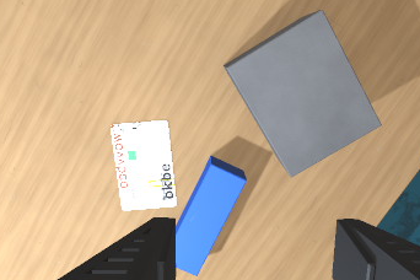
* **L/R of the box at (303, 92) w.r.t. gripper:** right
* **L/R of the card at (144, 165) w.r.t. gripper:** left
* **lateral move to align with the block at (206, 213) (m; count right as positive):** -0.02
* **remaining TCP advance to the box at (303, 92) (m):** 0.23
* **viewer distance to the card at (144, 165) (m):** 0.41
